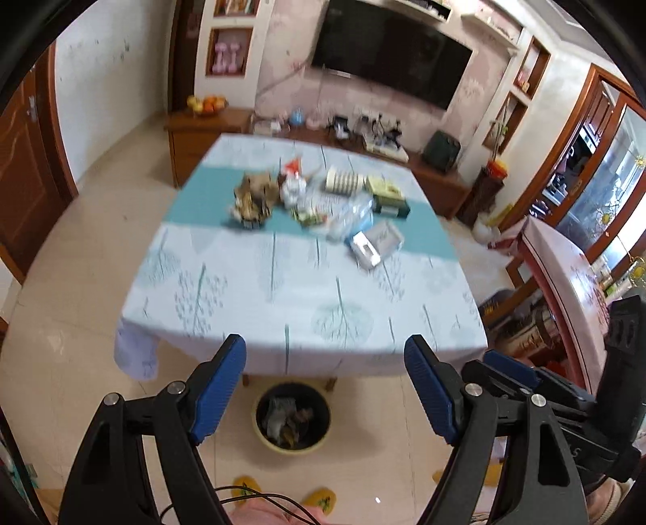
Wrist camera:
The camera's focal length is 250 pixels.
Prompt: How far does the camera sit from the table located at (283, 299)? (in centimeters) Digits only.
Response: 37.2

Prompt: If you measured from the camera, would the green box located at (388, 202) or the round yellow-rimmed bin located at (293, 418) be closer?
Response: green box

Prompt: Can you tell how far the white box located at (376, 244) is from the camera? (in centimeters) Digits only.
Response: 45.0

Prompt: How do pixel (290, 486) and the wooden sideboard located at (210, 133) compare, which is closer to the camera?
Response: pixel (290, 486)

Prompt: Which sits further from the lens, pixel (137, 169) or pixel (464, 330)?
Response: pixel (137, 169)

